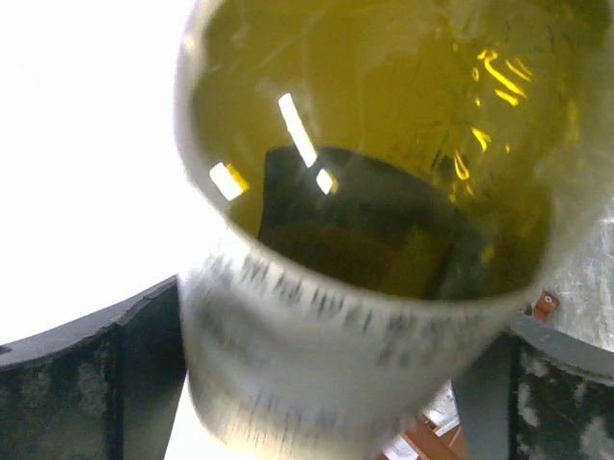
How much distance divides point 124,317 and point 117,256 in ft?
1.821

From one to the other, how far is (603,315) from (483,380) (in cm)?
33.7

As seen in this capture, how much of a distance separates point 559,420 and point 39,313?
0.670 m

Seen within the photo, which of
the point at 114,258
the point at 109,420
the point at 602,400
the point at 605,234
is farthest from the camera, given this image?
the point at 114,258

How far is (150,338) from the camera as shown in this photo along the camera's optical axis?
0.360 ft

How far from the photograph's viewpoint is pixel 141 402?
106 millimetres

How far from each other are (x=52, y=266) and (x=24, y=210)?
85 mm

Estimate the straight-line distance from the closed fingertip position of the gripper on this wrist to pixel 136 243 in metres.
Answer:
0.526

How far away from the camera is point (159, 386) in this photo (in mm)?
117

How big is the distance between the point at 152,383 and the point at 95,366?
0.030 m

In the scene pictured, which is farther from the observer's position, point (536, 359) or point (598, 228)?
point (598, 228)

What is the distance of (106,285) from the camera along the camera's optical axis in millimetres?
604

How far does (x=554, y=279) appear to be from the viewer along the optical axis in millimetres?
425

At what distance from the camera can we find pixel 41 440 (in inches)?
2.80

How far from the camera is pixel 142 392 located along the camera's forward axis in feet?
0.349

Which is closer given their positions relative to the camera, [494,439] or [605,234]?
[494,439]

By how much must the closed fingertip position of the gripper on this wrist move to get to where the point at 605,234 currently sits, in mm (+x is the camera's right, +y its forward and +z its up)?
(270, 210, 15)

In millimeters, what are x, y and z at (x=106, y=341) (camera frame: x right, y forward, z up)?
(-42, 90, -24)

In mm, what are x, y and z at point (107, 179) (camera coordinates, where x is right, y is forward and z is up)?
(-283, 612, 72)

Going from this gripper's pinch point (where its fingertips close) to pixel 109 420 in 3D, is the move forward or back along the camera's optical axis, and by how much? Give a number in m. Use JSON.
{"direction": "back", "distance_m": 0.058}

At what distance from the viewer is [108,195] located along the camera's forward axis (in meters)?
0.612

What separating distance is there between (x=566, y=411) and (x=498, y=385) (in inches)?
1.17

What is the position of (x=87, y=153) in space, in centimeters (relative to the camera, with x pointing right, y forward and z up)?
(-30.5, 60.1, 10.7)

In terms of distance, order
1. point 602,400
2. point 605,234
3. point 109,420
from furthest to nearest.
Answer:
1. point 605,234
2. point 109,420
3. point 602,400

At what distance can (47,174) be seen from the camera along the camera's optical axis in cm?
59.3

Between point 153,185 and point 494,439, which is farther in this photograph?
point 153,185

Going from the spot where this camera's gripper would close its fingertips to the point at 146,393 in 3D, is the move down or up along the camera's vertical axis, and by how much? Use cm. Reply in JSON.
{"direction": "down", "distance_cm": 2.4}
